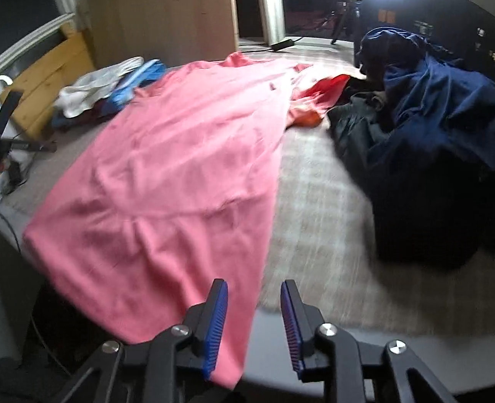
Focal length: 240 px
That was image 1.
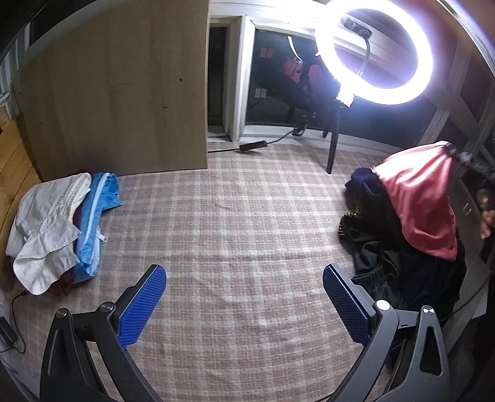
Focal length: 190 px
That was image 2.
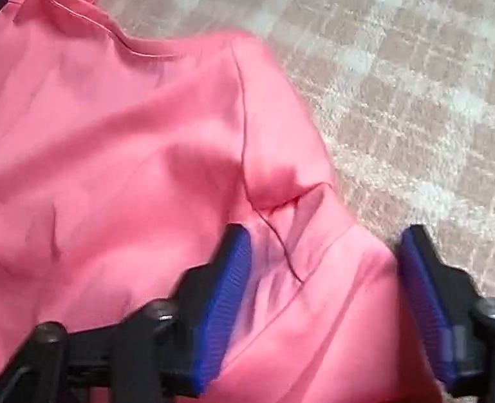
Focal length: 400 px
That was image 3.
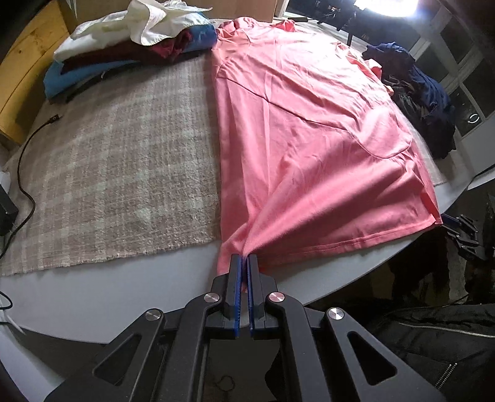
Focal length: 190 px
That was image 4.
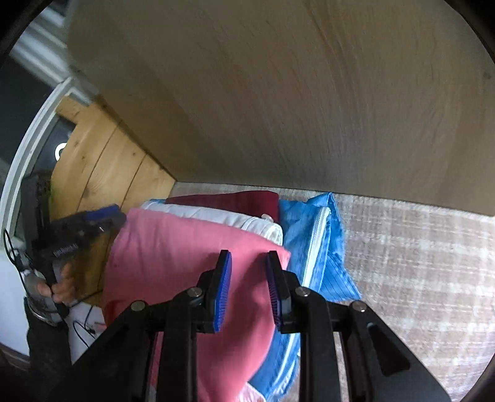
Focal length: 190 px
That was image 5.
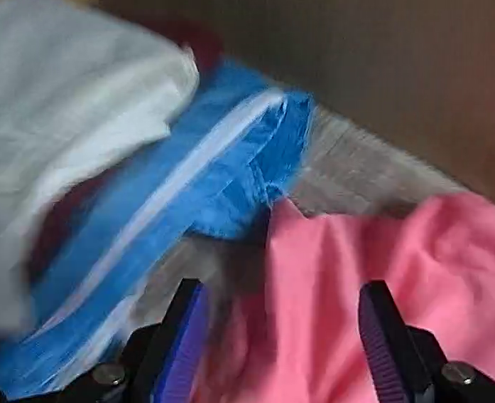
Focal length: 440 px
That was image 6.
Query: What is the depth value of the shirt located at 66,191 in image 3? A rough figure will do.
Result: 15 centimeters
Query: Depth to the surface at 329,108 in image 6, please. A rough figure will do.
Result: 28 centimeters
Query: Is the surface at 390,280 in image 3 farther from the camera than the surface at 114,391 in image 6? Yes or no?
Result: yes
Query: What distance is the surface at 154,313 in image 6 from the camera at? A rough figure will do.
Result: 23 centimeters
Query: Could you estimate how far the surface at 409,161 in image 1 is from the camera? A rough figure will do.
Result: 18 centimeters
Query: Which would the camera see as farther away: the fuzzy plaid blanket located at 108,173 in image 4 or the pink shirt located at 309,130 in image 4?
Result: the pink shirt
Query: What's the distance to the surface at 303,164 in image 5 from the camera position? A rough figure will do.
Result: 22 centimeters
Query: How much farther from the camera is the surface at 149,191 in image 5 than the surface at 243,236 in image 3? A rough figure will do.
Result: 28 centimeters
